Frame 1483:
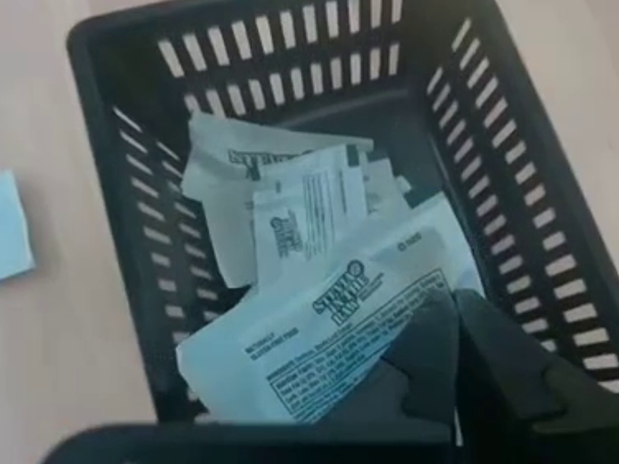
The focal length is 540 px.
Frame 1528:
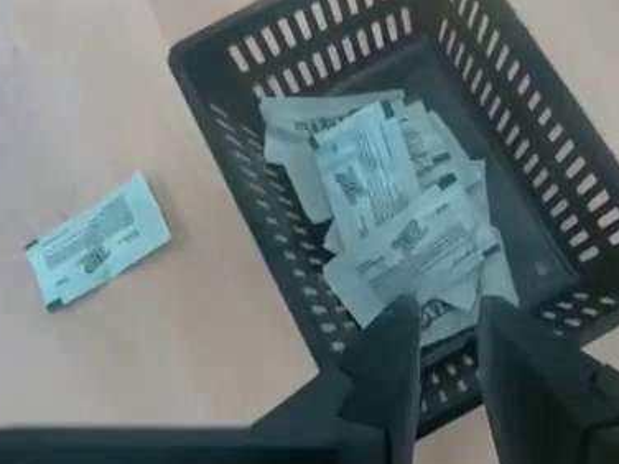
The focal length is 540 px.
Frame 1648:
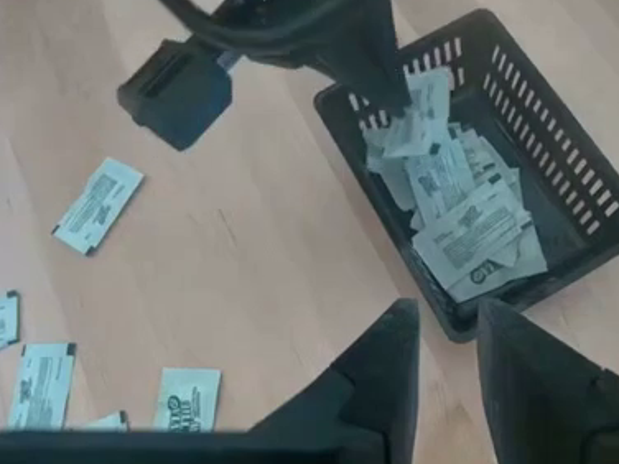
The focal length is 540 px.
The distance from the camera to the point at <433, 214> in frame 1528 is 20.0 centimetres.
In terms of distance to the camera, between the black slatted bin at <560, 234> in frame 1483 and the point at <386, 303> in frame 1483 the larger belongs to the black slatted bin at <560, 234> in frame 1483.
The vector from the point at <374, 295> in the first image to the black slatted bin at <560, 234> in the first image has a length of 6.3 centimetres.
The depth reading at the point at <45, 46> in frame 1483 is 21.0 centimetres.
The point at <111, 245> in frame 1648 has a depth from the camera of 36.3 centimetres.
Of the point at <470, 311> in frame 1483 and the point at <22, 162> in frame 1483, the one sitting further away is the point at <22, 162> in frame 1483.
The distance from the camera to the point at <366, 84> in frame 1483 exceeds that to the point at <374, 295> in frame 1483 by 8.3 centimetres.
